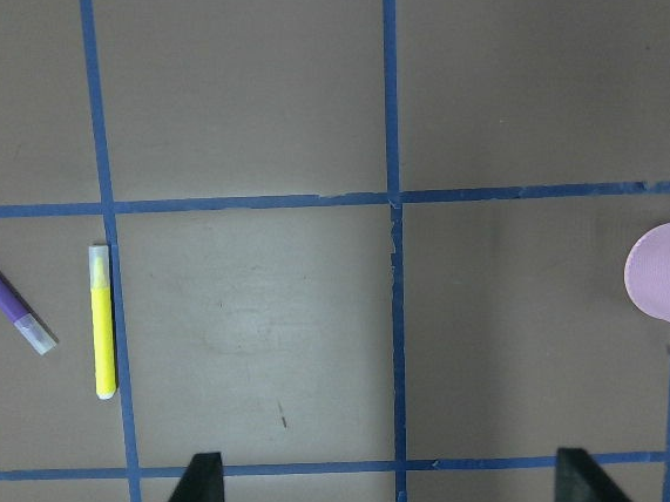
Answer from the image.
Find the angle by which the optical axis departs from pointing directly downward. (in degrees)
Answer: 7°.
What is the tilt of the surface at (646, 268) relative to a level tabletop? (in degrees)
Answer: 88°.
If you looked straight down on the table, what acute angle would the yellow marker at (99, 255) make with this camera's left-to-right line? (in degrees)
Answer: 90°.
